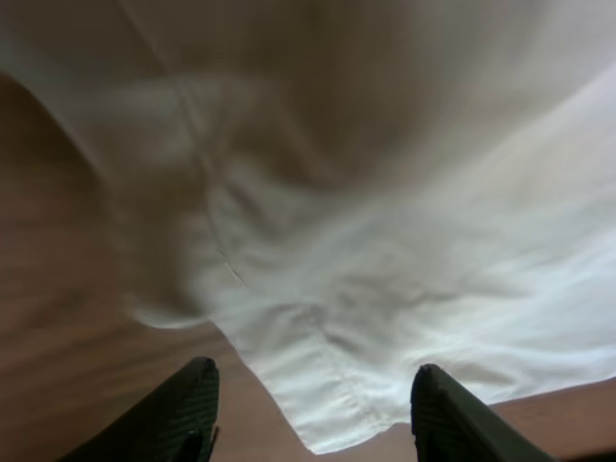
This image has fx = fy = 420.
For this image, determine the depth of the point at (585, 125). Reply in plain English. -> Relative to the camera, the point at (585, 125) sits at a depth of 0.106 m.
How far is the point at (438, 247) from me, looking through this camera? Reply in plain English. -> In this image, the depth of the point at (438, 247) is roughly 0.129 m.
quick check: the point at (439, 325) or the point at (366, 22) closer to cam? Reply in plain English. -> Of the point at (439, 325) and the point at (366, 22), nearest the camera position is the point at (366, 22).
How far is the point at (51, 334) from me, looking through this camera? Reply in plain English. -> The camera sees the point at (51, 334) at a depth of 0.141 m.
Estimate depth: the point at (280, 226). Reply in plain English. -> The distance from the camera to the point at (280, 226) is 0.120 m.
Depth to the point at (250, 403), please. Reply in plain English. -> The point at (250, 403) is at a depth of 0.179 m.
